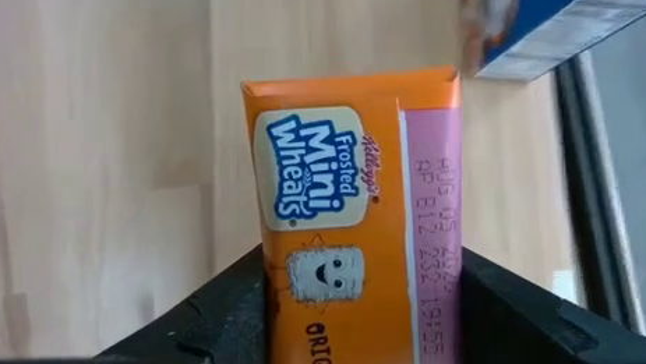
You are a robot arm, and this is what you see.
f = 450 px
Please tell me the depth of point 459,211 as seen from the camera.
Approximately 8.9 cm.
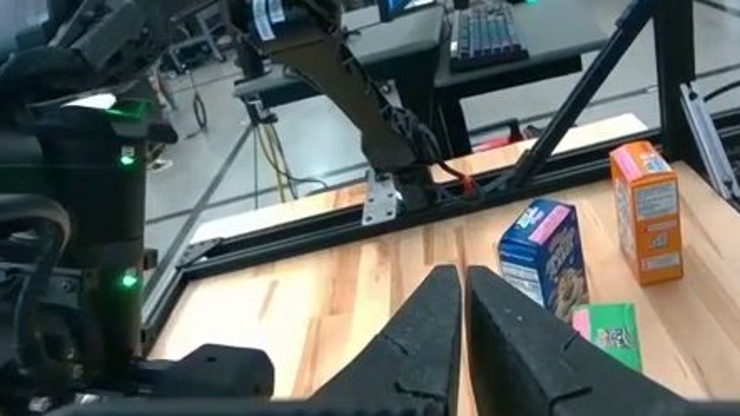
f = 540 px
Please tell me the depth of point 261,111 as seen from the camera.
Approximately 127.1 cm.
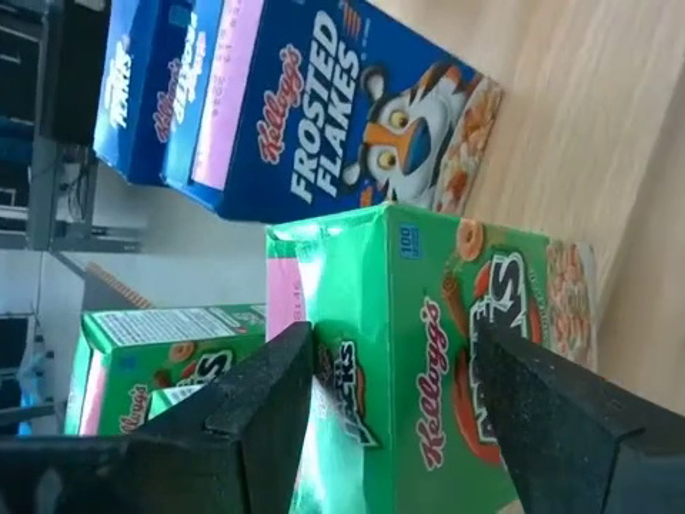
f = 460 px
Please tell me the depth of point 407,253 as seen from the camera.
Approximately 9.4 cm.
